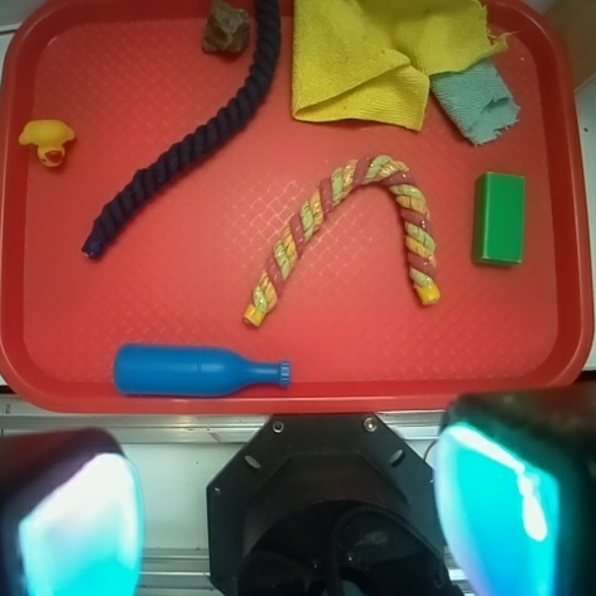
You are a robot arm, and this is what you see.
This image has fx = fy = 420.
Not the length, the width: how wide is the small bright-blue plastic bottle seen at [198, 373]? (in centimeters) Number only.
3.0
Can u tell how long the small bright-blue plastic bottle seen at [198, 373] is
(in centimeters) Number only.
10.6
